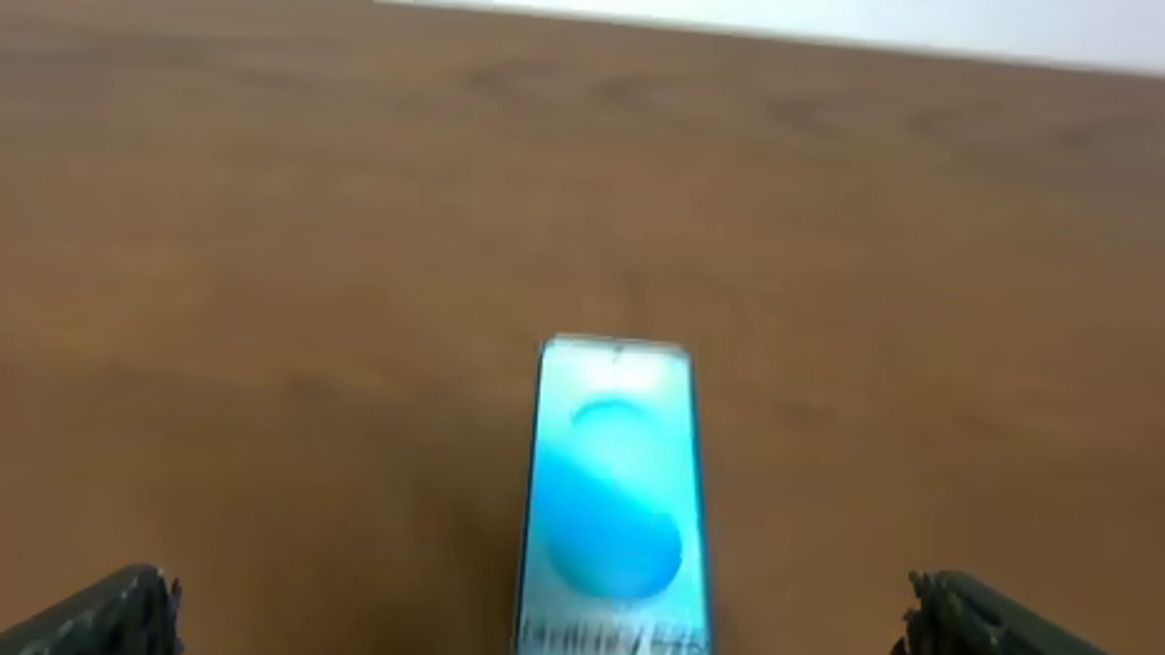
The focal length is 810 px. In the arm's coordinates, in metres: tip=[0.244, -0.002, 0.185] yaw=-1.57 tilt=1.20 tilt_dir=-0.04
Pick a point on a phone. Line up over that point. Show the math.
Phone: at (613, 593)
Where the gripper would land: below the image
Error right in the image ≈ 0.046 m
Error up in the image ≈ 0.087 m
Image right, in the arm's axes = (cos(yaw), sin(yaw)) = (cos(-1.57), sin(-1.57)) = (0.001, -1.000)
Image up, in the arm's axes = (-sin(yaw), cos(yaw)) = (1.000, 0.001)
Move = error right * image right + error up * image up = 0.046 * (0.001, -1.000) + 0.087 * (1.000, 0.001) = (0.087, -0.046) m
Goal = tip + move = (0.244, -0.002) + (0.087, -0.046) = (0.331, -0.048) m
Length of the move = sqrt(0.087^2 + (-0.046)^2) = 0.098 m
Lined up already (within 0.02 m)? 0.098 >= 0.02, so no
